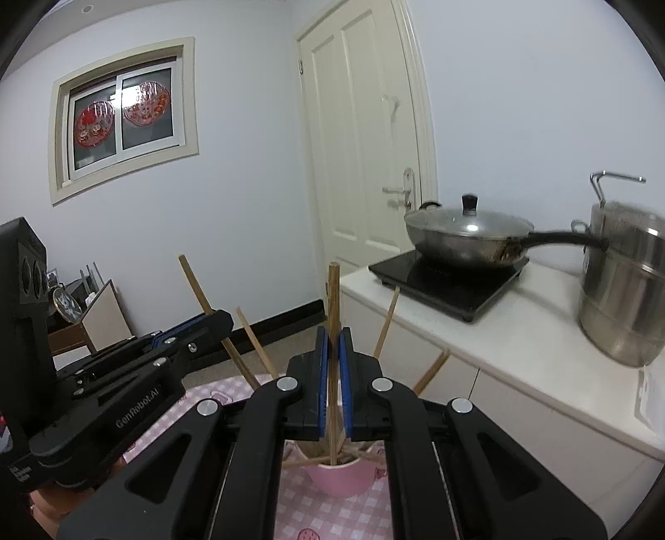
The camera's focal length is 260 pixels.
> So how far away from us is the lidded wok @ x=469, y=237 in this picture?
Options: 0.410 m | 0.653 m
0.410 m
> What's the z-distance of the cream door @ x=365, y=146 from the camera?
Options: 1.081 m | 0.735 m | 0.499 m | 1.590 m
1.081 m
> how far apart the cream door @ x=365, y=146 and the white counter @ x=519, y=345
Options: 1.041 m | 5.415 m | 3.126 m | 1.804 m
1.041 m
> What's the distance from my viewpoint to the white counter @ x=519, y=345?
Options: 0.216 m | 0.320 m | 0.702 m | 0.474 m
0.320 m
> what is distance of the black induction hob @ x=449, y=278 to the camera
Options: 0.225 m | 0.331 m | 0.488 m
0.488 m
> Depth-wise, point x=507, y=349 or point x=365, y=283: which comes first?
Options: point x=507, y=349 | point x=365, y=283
point x=507, y=349
